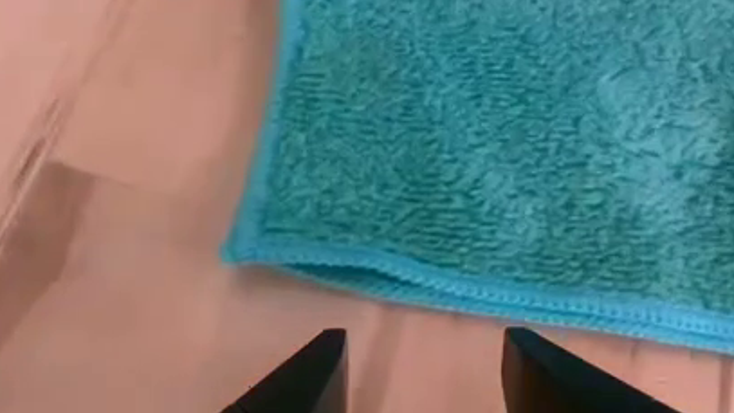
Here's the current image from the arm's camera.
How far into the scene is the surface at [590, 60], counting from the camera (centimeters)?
The surface at [590, 60] sits about 16.3 centimeters away.

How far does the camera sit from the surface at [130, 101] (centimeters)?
I'd estimate 14.2 centimeters.

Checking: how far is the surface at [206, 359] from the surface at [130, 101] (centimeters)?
About 6.5 centimeters.

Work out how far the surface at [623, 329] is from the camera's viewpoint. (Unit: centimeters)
Close to 13.5 centimeters.

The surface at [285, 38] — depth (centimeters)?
I'd say 15.3 centimeters.

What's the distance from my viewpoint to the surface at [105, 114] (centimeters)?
13.9 centimeters or so.

